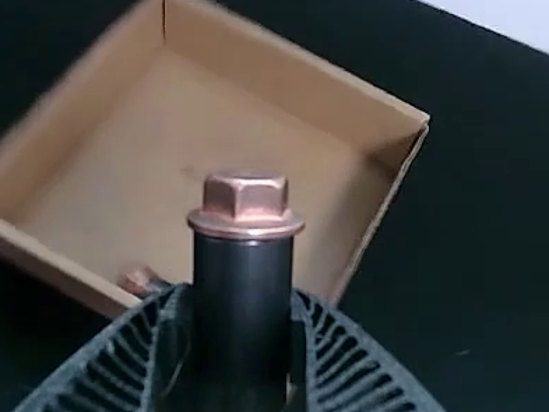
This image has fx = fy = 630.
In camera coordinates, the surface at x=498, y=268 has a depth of 35.2 cm.
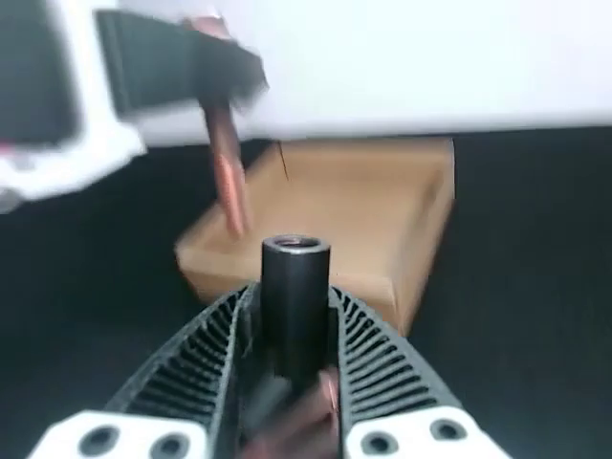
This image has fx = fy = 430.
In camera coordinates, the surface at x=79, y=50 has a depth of 9.1 cm.
